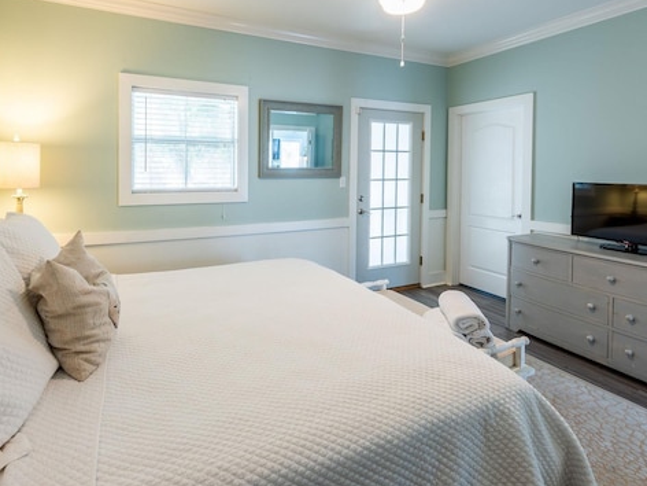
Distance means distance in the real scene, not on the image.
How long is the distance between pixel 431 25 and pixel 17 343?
365cm

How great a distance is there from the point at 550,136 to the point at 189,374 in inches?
142

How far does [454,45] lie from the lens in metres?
4.08

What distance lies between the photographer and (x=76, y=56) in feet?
9.16

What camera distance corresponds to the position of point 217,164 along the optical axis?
132 inches

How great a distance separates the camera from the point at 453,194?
4620 millimetres

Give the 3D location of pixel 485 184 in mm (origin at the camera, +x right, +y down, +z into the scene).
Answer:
(1635, -596, 4317)

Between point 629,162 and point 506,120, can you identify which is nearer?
point 629,162

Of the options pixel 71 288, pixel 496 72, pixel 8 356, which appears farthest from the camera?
pixel 496 72

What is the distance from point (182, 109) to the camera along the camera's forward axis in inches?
126

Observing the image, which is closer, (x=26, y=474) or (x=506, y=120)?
(x=26, y=474)

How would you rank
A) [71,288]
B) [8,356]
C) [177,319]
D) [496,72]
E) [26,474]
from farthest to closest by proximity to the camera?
[496,72]
[177,319]
[71,288]
[8,356]
[26,474]

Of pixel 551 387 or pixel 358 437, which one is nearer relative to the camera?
pixel 358 437

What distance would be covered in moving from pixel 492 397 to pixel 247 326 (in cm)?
89

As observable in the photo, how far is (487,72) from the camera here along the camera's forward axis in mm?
4118

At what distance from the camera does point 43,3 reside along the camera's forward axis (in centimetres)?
266

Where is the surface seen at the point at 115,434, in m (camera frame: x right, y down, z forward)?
(-0.49, 0.45, 0.95)

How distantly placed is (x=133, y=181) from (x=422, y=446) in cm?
279

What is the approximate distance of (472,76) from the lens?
4.27m

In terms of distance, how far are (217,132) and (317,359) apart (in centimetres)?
251

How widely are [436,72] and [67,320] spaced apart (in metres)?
4.31

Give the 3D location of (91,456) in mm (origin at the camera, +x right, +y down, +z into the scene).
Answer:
(-500, 457, 866)

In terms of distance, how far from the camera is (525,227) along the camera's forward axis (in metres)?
3.92
